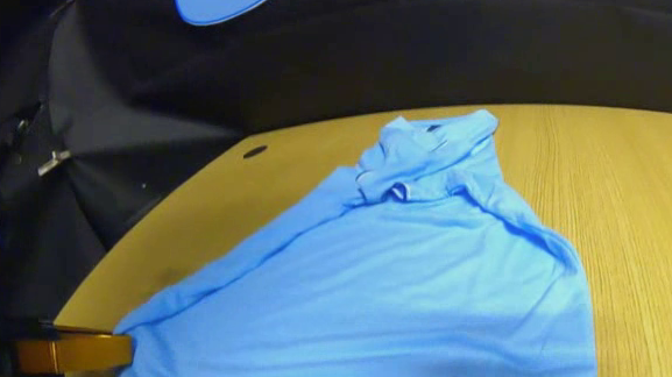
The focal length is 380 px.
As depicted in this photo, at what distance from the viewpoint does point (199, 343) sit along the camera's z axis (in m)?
0.276

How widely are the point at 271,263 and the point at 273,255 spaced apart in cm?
1.6

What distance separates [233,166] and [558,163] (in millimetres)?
558

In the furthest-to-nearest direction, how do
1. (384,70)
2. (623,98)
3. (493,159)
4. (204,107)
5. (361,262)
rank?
1. (204,107)
2. (384,70)
3. (623,98)
4. (493,159)
5. (361,262)

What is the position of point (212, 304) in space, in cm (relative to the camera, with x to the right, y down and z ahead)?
(-12.0, 10.6, 31.9)

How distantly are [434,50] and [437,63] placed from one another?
28 mm

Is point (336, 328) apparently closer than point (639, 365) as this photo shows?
No

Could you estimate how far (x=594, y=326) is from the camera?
164 millimetres

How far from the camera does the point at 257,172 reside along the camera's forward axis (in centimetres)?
61.6

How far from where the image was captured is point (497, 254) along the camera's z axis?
0.251 m

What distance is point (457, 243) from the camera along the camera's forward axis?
0.911ft

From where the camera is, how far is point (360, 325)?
0.236 m

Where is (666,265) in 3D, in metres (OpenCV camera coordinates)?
(0.228, 0.050, 0.181)

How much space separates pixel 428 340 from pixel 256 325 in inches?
5.49

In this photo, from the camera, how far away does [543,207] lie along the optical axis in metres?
0.290

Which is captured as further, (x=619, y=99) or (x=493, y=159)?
(x=619, y=99)

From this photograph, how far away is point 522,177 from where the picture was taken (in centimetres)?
35.1

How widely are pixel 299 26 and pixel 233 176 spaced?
32.4 cm

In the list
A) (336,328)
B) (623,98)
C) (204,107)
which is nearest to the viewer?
(336,328)

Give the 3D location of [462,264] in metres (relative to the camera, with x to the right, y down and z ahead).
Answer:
(0.091, 0.062, 0.254)

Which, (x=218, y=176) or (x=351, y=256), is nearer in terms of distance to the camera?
(x=351, y=256)

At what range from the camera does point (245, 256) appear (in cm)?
36.1

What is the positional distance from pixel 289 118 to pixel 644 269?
722 mm
